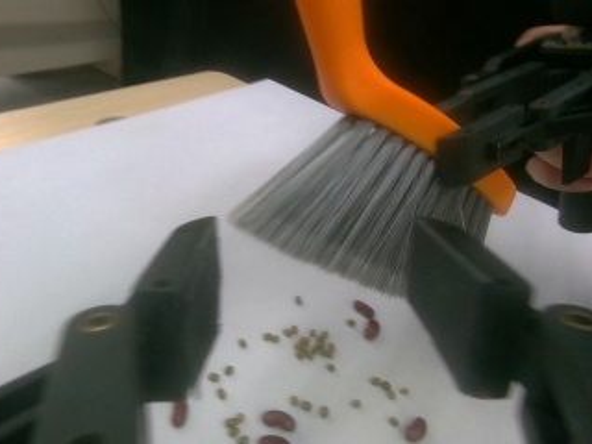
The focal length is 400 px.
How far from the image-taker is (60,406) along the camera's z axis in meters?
0.049

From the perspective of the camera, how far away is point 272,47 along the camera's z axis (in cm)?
109.6

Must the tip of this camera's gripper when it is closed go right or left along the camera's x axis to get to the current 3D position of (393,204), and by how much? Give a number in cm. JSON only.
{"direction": "right", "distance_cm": 3.4}

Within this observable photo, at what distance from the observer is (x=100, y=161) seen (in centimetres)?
34.1

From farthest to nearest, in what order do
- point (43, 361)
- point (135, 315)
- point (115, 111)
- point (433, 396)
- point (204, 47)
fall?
point (204, 47), point (115, 111), point (433, 396), point (43, 361), point (135, 315)

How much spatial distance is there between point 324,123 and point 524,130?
0.370m

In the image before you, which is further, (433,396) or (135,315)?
(433,396)

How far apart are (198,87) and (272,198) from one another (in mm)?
470

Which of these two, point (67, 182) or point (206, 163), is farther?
point (206, 163)

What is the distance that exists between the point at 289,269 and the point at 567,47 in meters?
0.202

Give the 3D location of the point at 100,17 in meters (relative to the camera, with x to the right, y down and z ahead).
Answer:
(-0.698, -0.730, 1.391)

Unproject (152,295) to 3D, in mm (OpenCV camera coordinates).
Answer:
(-25, 12, 67)

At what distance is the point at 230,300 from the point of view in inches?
10.12

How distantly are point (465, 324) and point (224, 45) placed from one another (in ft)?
4.341

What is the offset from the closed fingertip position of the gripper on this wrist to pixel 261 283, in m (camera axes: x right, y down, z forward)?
(-0.028, 0.035, 0.161)

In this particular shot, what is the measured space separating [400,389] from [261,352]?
83 millimetres

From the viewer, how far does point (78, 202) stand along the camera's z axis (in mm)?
295

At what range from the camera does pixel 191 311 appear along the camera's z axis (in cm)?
7.2

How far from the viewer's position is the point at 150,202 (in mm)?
315

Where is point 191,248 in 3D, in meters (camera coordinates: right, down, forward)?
(-0.022, 0.006, 0.083)

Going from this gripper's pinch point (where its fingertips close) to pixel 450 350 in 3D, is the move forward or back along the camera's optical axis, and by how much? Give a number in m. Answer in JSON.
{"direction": "back", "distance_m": 0.031}

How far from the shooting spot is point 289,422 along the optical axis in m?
0.203

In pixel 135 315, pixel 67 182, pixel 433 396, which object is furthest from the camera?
pixel 67 182

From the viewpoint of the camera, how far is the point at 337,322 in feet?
0.865

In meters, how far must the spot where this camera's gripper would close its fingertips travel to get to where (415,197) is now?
0.067

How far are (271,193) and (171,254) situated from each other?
0.073 m

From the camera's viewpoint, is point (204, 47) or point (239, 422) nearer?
point (239, 422)
